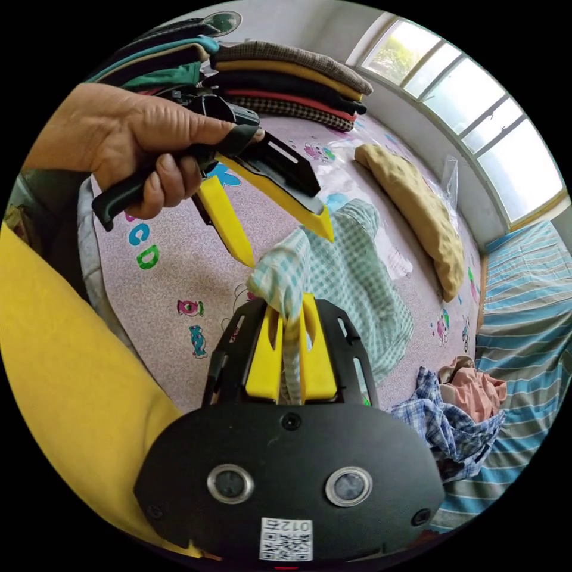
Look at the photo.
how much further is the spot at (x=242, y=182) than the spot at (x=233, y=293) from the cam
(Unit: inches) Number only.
2.2
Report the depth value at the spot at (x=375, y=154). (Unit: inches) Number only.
17.1
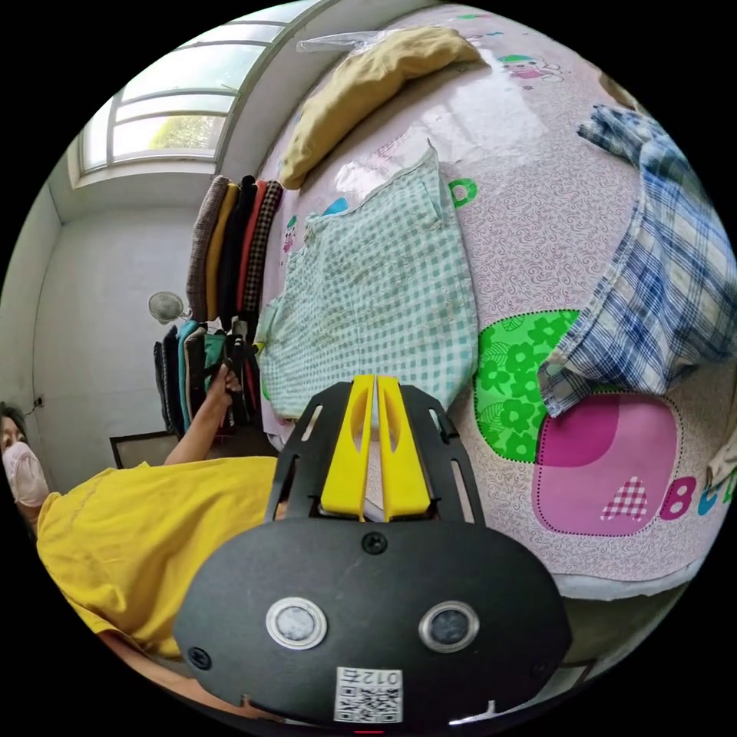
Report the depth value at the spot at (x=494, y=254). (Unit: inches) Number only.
6.6
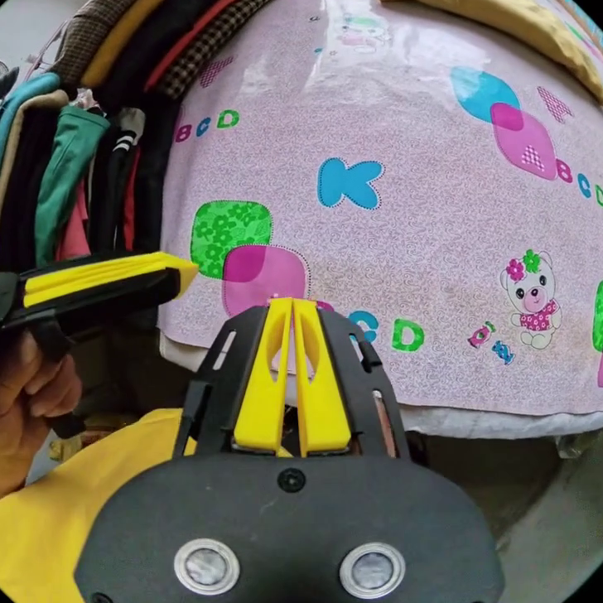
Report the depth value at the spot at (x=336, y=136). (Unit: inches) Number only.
11.4
